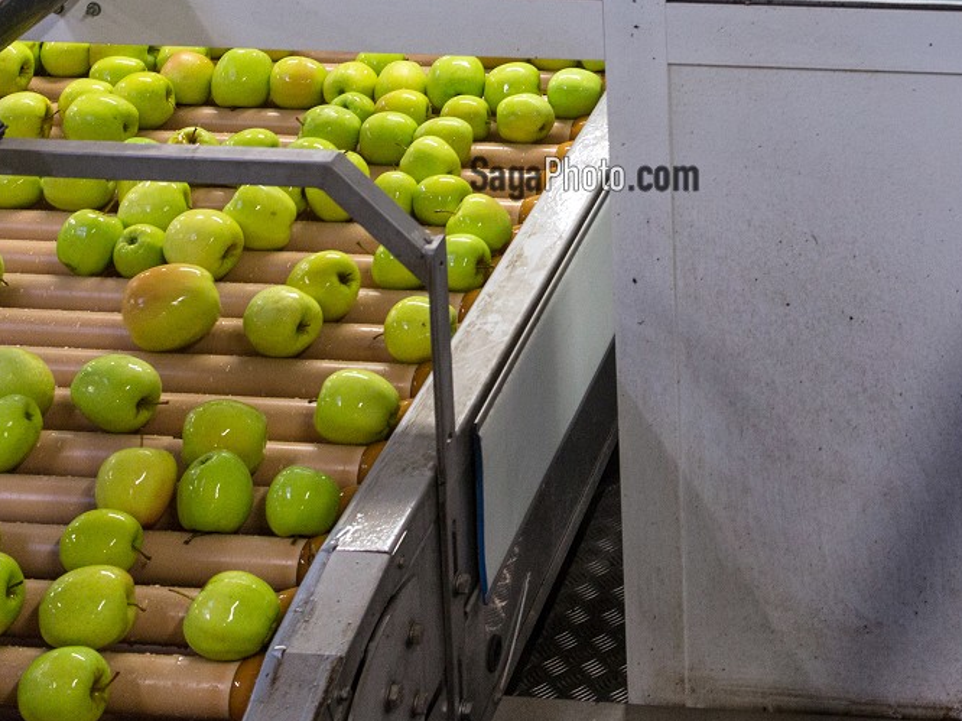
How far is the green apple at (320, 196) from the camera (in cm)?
274.0
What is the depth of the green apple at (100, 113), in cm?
281.2
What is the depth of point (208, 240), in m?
2.56
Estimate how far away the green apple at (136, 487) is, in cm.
217.0
